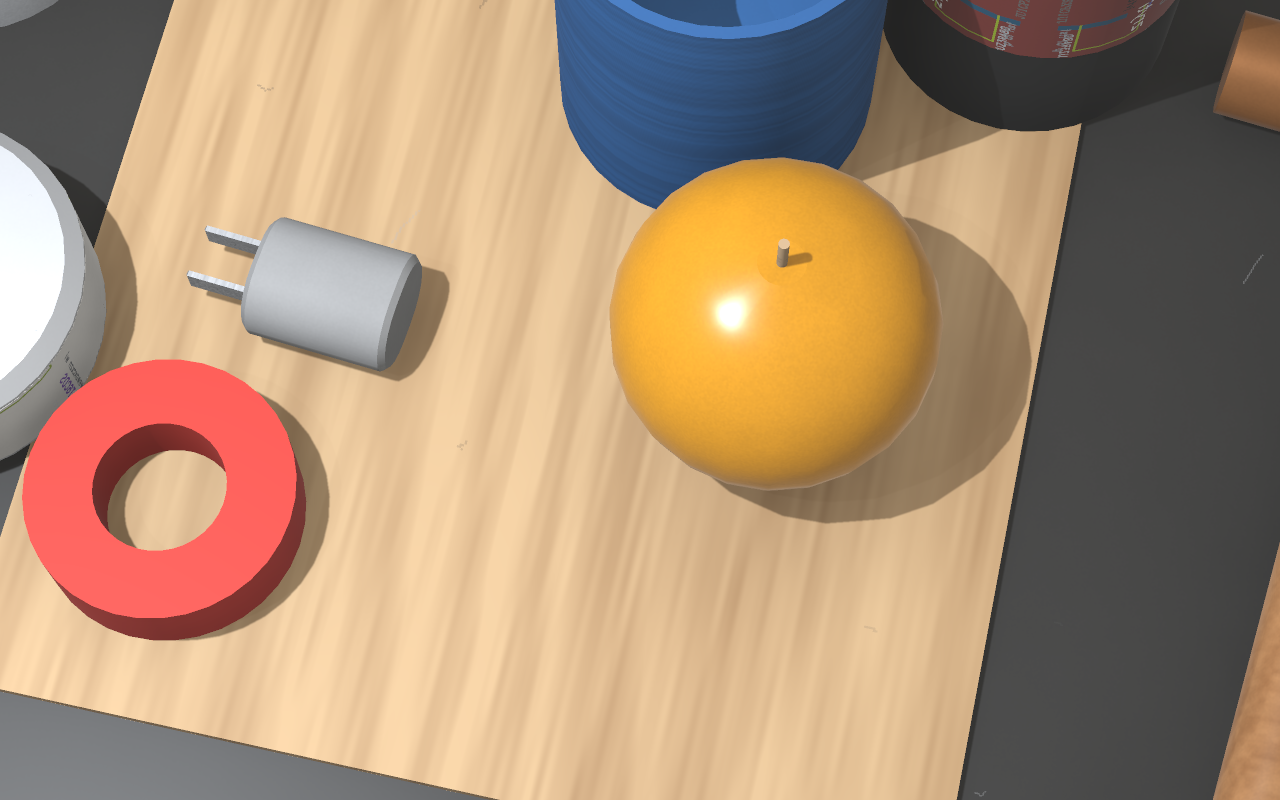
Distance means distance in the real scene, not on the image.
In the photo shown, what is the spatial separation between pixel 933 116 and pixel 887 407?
0.373 ft

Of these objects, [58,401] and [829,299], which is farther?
[58,401]

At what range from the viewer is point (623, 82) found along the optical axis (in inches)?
24.64

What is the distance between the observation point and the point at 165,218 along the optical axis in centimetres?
68.1

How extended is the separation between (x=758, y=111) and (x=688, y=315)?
5.7 cm

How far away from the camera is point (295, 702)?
0.636 m

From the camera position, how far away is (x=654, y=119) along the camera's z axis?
2.082ft

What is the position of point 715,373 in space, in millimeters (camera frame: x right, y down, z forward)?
(17, -6, 598)

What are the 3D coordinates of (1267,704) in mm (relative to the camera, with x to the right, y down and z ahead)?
(144, 70, 614)

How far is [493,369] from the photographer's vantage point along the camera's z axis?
666mm

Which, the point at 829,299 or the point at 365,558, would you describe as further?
the point at 365,558

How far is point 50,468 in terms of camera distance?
0.637m

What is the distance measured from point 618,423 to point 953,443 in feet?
0.271

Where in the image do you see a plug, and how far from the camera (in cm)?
(323, 291), 64.7 cm

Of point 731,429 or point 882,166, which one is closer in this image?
point 731,429

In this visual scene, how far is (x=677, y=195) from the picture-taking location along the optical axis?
62.1 cm

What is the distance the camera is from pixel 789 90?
620 mm

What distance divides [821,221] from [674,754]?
13.1 cm
